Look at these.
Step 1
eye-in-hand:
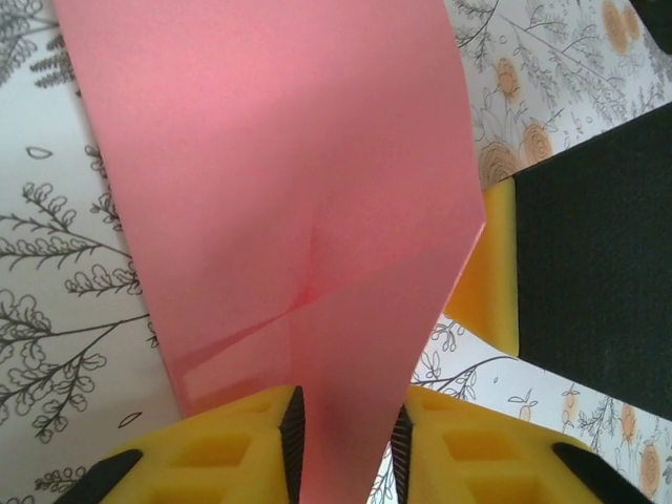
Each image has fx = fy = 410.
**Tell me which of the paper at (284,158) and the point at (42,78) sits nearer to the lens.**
The point at (42,78)

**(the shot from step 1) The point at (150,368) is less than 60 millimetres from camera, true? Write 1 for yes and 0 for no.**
0

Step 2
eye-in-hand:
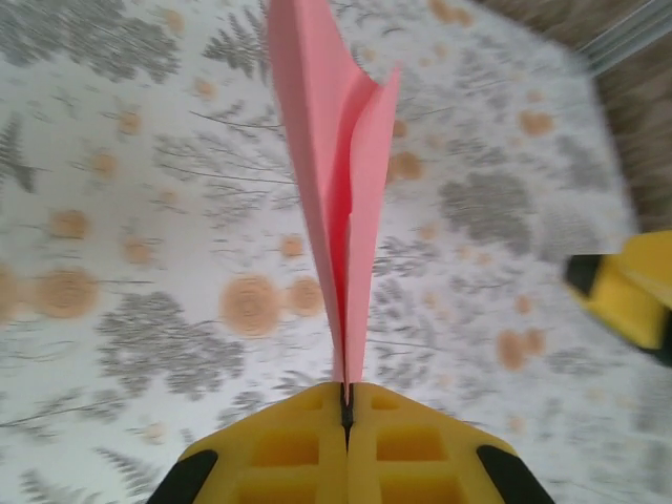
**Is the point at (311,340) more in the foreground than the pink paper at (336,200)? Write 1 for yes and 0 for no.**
0

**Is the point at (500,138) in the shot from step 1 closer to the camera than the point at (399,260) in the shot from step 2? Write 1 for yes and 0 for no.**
1

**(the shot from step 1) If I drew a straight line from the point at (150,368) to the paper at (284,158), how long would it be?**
65 millimetres

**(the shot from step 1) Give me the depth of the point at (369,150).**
134 millimetres

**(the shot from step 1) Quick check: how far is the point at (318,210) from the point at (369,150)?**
29 millimetres

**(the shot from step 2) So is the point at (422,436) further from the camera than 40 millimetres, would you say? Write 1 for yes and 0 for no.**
1

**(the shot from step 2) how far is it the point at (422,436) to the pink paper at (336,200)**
53 millimetres

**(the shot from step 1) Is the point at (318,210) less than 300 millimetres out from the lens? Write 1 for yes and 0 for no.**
1

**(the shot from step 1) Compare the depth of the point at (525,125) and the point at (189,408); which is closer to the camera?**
The point at (189,408)

